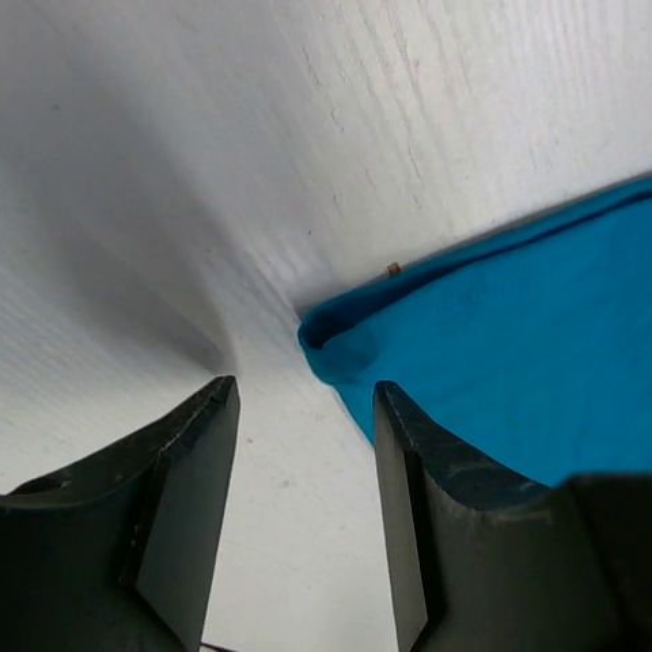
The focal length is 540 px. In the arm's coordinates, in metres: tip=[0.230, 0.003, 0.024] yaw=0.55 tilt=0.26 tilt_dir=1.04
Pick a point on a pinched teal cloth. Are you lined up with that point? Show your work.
Pinched teal cloth: at (591, 338)
Where the gripper would land: (296, 362)
Gap right in the picture ≈ 0.096 m
Gap up in the picture ≈ -0.007 m (as if seen from straight overhead; perspective puts the point's pixel above the landing spot)
Picture right, in the arm's axes = (cos(yaw), sin(yaw)) = (cos(0.55), sin(0.55)) = (0.853, 0.523)
Picture up, in the arm's axes = (-sin(yaw), cos(yaw)) = (-0.523, 0.853)
Move = gap right * picture right + gap up * picture up = 0.096 * (0.853, 0.523) + (-0.007) * (-0.523, 0.853) = (0.086, 0.044) m
Target = tip + move = (0.230, 0.003) + (0.086, 0.044) = (0.316, 0.047) m
Length of the move = sqrt(0.086^2 + 0.044^2) = 0.097 m
Lined up (within 0.02 m)? 0.097 >= 0.02, so no
